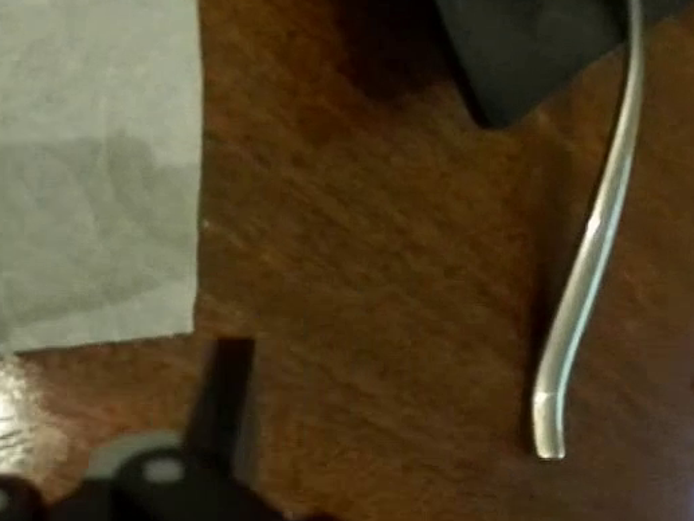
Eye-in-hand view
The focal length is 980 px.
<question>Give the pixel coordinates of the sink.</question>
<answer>I'd need a view that shows the sink, and this one doesn't.</answer>
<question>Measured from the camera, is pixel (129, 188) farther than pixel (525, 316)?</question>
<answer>no</answer>
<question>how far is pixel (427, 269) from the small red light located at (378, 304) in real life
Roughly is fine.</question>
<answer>I don't see a small red light.</answer>
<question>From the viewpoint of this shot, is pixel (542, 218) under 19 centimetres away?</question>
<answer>no</answer>
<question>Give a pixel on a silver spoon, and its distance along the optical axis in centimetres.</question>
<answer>(600, 211), 30 centimetres</answer>
